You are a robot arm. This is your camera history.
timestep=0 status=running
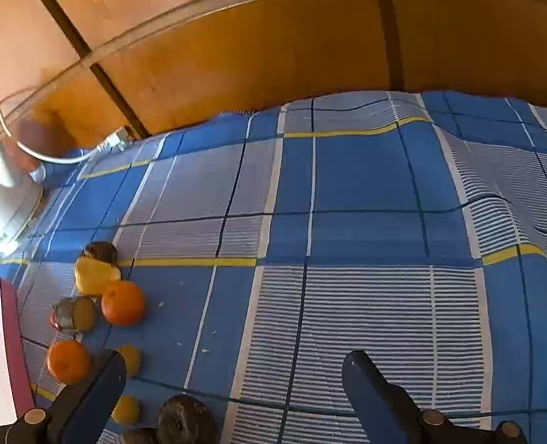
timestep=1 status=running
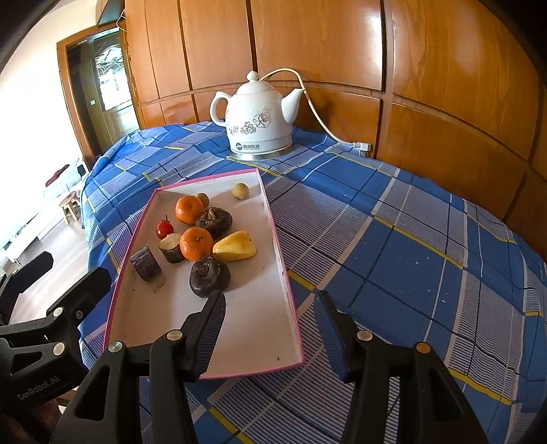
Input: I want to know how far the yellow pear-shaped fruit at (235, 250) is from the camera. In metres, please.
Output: 0.220
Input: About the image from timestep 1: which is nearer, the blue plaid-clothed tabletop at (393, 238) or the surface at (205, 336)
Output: surface at (205, 336)
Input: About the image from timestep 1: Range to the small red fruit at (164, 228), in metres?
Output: 0.259
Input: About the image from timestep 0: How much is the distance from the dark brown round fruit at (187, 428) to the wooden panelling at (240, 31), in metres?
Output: 0.394
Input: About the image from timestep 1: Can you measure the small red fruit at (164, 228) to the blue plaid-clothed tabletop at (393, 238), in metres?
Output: 0.312
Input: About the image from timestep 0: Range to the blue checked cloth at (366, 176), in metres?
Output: 0.269
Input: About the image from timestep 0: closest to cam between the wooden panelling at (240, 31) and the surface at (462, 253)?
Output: surface at (462, 253)
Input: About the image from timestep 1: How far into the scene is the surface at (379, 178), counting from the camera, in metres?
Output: 0.356
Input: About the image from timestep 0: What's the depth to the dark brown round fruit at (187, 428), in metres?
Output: 0.151
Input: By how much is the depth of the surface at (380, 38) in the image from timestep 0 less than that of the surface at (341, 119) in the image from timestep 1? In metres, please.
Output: 0.132
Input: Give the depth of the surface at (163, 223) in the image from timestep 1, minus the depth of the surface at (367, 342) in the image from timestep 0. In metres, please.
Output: 0.079
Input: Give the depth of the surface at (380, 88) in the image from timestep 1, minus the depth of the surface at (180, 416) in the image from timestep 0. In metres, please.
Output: 0.165
